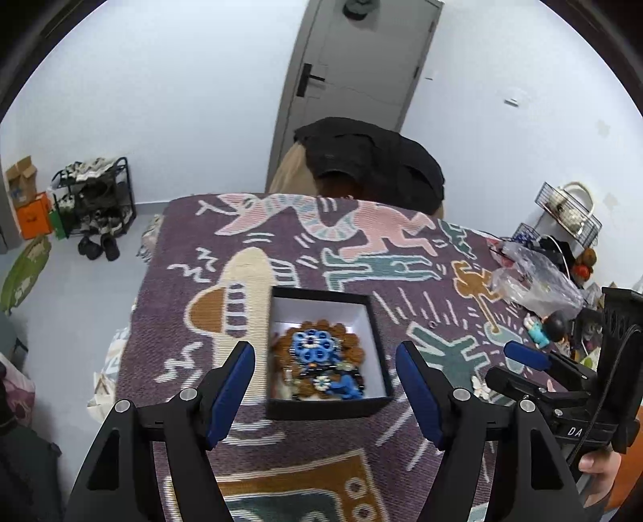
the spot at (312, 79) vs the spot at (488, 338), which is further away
the spot at (312, 79)
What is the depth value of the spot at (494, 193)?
925 mm
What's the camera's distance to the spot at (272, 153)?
1483 mm
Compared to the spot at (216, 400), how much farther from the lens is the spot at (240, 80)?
990 mm
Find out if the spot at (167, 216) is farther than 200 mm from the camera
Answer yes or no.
yes
